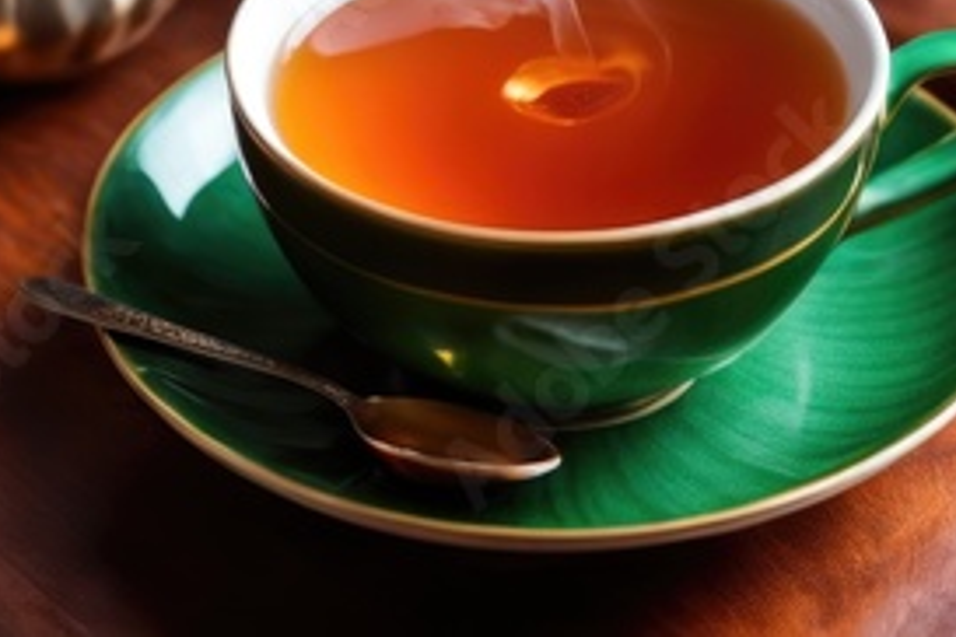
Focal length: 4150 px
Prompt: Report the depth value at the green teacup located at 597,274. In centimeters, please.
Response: 70.7 cm

